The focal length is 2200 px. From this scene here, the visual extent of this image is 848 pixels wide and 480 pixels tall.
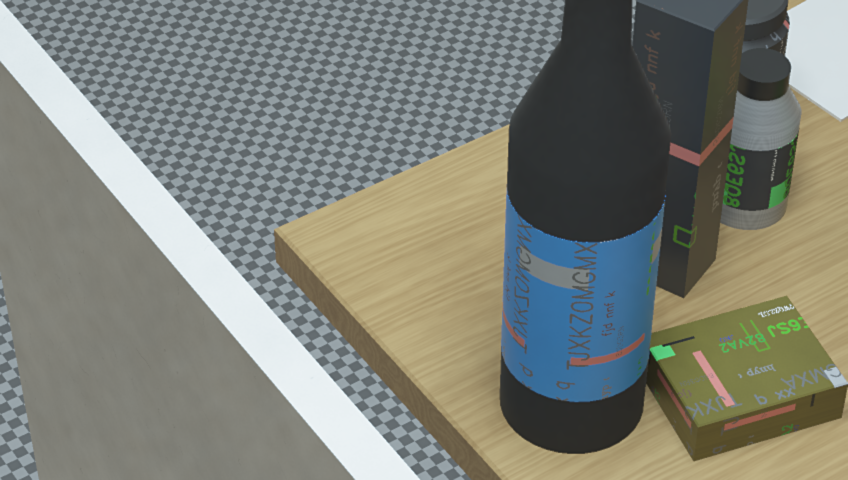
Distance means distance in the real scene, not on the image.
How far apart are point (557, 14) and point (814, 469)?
6.075 ft

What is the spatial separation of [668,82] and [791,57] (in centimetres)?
26.4

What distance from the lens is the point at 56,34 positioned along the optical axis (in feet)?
9.50

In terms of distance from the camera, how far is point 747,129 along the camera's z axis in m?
1.20

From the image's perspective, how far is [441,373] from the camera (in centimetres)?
117.0

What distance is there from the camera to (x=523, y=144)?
1013mm

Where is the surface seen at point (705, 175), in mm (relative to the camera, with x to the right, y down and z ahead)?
(148, -34, 1158)

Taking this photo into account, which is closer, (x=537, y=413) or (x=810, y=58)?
(x=537, y=413)

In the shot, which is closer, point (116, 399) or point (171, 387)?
point (171, 387)

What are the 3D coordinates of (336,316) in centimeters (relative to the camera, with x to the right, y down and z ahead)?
(-4.9, 4.3, 122.5)

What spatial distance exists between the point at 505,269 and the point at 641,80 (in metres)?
0.13

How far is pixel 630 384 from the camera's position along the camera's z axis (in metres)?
1.11

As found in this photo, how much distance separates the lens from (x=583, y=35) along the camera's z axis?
0.97 m

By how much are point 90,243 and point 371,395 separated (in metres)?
1.44

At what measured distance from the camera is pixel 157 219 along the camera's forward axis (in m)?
0.93

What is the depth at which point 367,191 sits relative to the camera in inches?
50.17

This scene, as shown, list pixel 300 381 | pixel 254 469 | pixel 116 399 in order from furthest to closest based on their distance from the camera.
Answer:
pixel 116 399 → pixel 254 469 → pixel 300 381

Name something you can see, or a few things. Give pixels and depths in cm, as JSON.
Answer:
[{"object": "box", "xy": [743, 378], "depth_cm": 112.9}]
